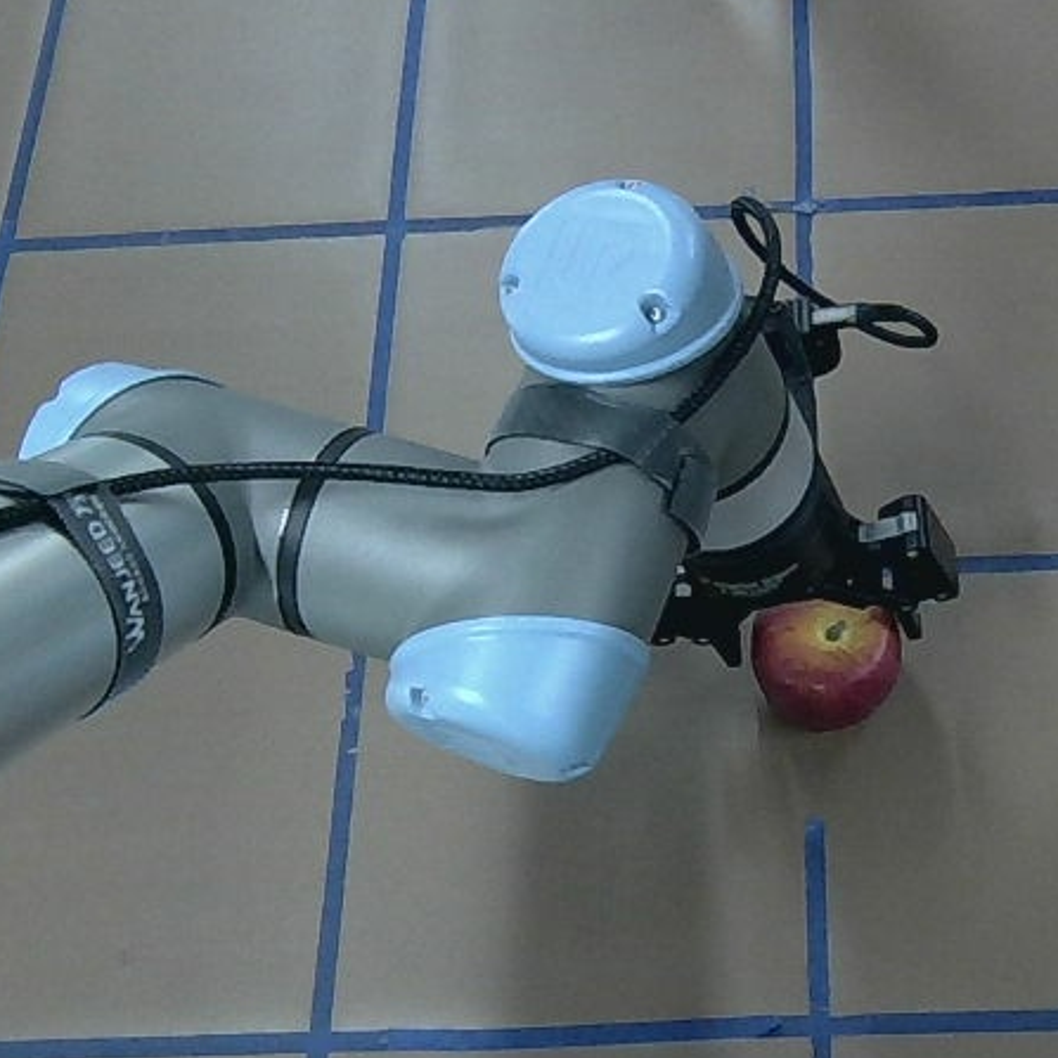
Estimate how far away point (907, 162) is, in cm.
99.1
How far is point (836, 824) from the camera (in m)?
0.828
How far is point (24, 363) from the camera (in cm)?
96.7
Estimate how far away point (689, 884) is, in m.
0.815
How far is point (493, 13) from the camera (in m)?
1.052
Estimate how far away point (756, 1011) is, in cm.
79.1
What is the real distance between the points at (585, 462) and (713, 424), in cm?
5.1
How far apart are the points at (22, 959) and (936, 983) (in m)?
0.451
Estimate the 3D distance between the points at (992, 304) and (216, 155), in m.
0.490
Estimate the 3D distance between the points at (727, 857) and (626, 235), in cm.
37.8
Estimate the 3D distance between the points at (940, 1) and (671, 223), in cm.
58.2
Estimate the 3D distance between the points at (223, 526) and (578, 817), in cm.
34.5
